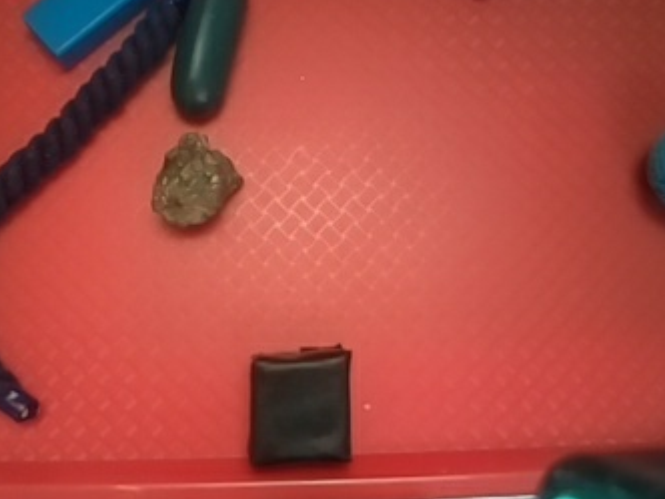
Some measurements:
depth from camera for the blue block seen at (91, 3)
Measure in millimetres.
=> 300 millimetres
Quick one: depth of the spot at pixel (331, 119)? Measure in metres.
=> 0.312 metres
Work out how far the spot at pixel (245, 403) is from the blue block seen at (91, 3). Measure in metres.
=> 0.193 metres
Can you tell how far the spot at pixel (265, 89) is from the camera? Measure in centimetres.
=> 31.2 centimetres
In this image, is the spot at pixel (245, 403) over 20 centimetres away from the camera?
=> Yes
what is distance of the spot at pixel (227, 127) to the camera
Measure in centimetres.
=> 30.7 centimetres
